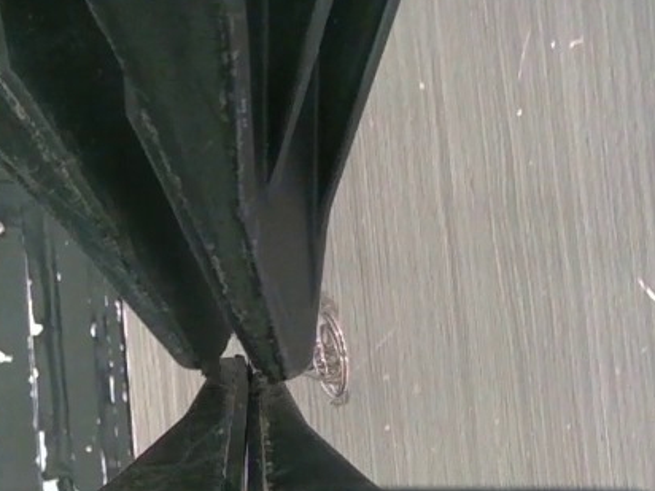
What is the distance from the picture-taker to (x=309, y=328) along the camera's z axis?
0.12m

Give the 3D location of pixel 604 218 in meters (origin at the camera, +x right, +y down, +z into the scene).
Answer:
(0.197, -0.018, 0.513)

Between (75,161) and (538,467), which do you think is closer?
(75,161)

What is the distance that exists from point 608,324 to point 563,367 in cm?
4.5

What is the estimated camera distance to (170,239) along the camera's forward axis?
0.10 m

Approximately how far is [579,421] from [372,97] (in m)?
0.27

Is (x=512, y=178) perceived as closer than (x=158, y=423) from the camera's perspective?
No

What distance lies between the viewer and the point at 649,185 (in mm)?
521

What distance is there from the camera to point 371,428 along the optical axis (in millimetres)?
470

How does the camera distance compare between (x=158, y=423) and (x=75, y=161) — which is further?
(x=158, y=423)

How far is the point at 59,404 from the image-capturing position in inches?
16.95

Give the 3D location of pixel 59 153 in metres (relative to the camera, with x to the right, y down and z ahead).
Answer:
(-0.034, -0.012, 0.085)

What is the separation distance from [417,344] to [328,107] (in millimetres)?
378

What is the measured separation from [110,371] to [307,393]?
0.13 m

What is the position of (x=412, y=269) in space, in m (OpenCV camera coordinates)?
(0.057, 0.017, 0.484)

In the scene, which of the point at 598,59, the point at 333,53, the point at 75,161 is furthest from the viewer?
the point at 598,59

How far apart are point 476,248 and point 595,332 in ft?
0.35

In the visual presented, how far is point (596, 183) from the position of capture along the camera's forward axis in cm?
51.4

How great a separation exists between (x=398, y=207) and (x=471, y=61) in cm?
11.6

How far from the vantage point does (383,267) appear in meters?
0.48

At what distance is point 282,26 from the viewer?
0.10 meters

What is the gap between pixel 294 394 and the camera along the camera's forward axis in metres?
0.46

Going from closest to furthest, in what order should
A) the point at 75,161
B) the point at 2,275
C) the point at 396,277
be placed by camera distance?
1. the point at 75,161
2. the point at 2,275
3. the point at 396,277
